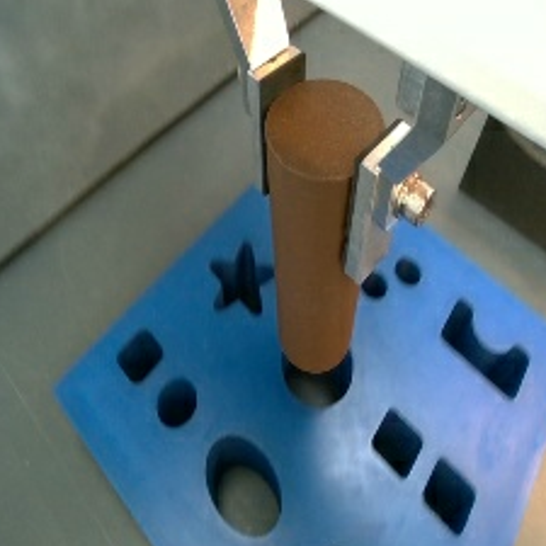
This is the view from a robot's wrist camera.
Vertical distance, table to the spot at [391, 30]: 21.8 cm
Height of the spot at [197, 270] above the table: 4.9 cm
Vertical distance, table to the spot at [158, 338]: 4.9 cm
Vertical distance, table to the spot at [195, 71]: 2.2 cm
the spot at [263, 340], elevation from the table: 5.0 cm
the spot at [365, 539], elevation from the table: 5.1 cm
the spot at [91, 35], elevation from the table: 7.1 cm
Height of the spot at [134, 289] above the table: 0.0 cm
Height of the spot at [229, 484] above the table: 0.0 cm
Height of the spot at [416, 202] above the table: 17.6 cm
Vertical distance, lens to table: 26.0 cm
